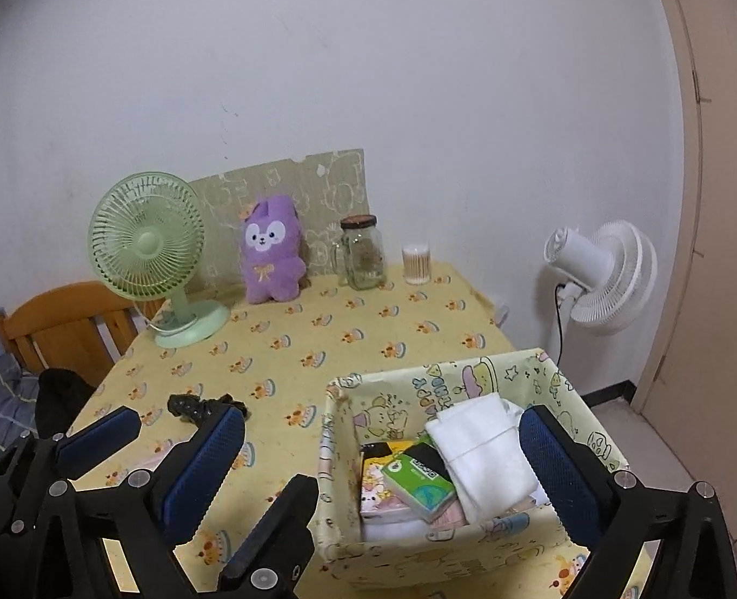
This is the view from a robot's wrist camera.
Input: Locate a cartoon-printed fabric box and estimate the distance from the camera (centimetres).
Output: (x=470, y=551), 14.6 cm
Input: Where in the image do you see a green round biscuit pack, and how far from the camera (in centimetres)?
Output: No green round biscuit pack in this image
